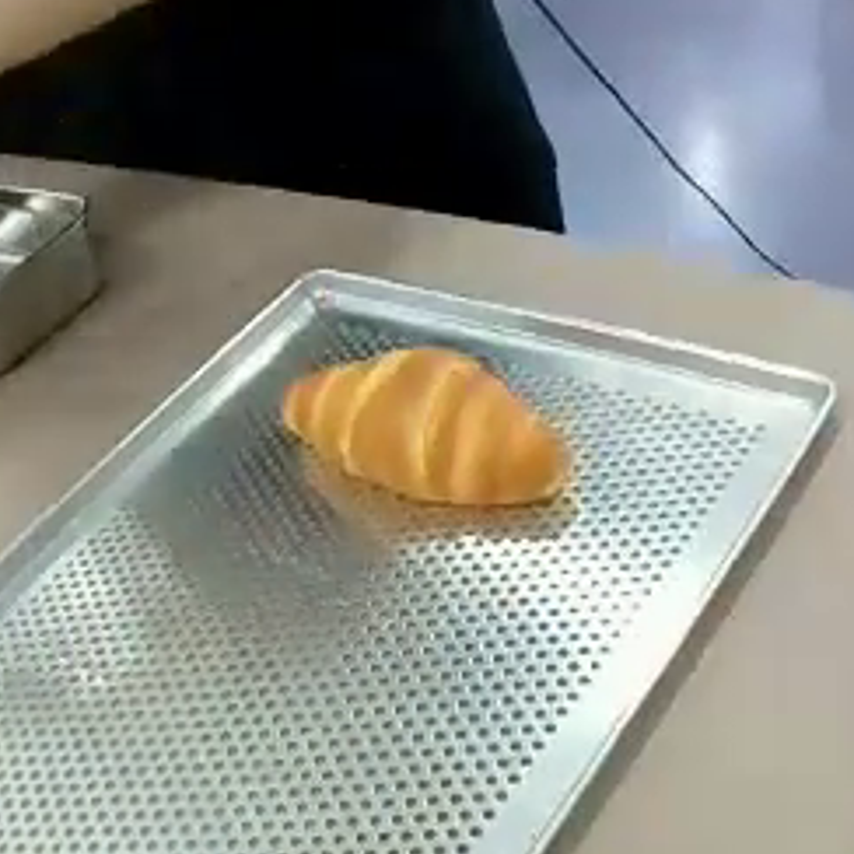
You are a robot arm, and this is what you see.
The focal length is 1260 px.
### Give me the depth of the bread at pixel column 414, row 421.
52.1 cm

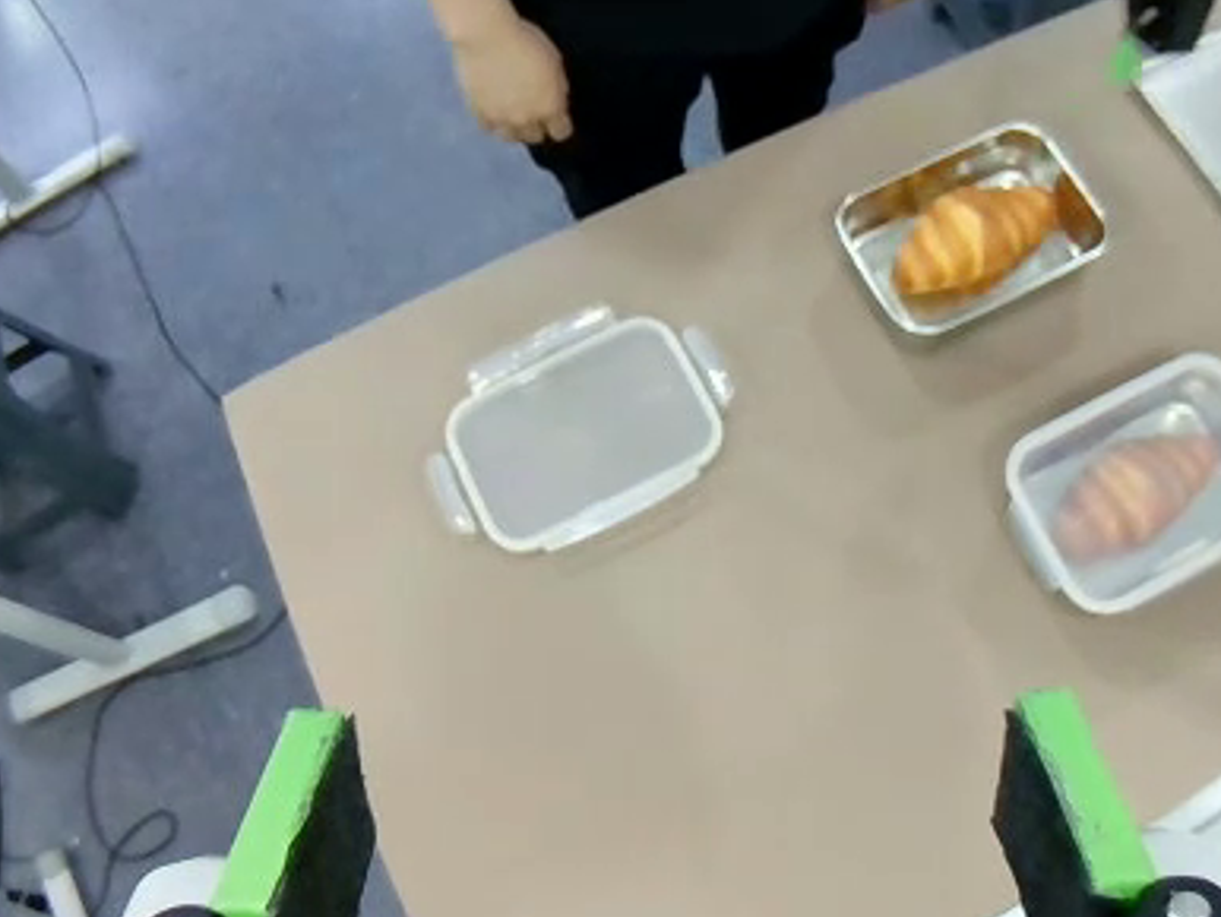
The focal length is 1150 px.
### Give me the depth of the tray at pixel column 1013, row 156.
86.2 cm

